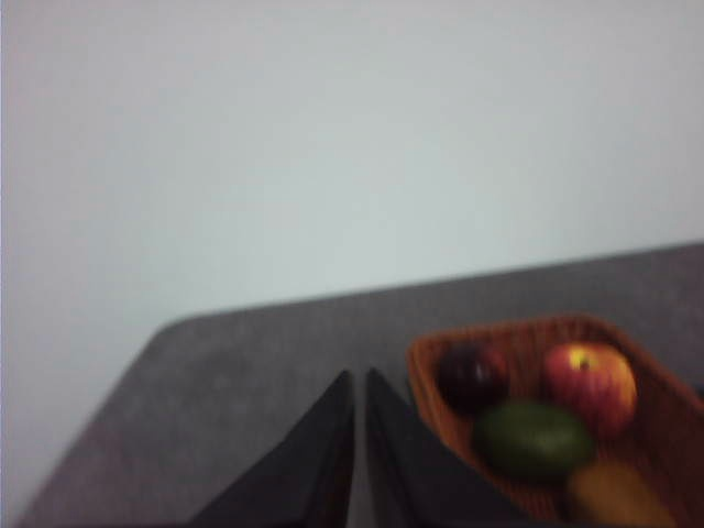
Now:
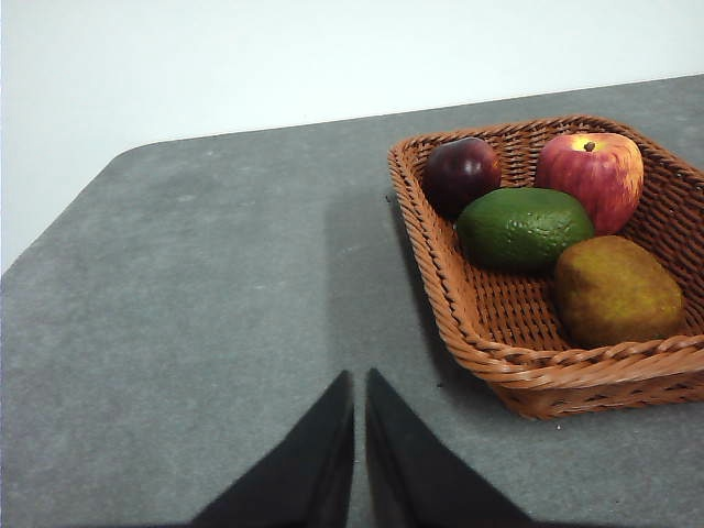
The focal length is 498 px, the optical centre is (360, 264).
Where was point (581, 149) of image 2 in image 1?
[577, 367]
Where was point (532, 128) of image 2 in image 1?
[534, 329]
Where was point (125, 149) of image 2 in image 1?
[166, 319]
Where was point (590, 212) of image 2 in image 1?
[591, 426]
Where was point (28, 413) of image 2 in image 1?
out of view
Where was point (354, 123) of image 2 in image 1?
[372, 296]
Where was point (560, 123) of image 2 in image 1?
[559, 325]
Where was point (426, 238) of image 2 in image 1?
hidden
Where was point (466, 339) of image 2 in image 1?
out of view
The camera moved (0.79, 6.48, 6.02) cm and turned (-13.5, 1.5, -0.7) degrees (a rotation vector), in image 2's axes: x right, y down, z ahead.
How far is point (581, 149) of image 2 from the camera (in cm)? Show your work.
Match in image 1: (577, 367)
Lens distortion: small
With the camera's turn undone = (577, 367) rotated by (13.5, -1.5, 0.7) degrees = (557, 250)
Shift in y = 250 - 149 = 101 px
Pixels from centre = 250 - 264 = -14 px
Depth = (focal length * move down - pixels from centre * move ahead) / shift = (498 * 6.48 - (-14) * 6.02) / 101 = (3227.04 - (-84.28)) / 101 = 3311.32 / 101 = 32.8 cm
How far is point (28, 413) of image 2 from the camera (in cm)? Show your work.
Match in image 1: out of view, so can't triangulate
Depth ~ 28.8 cm
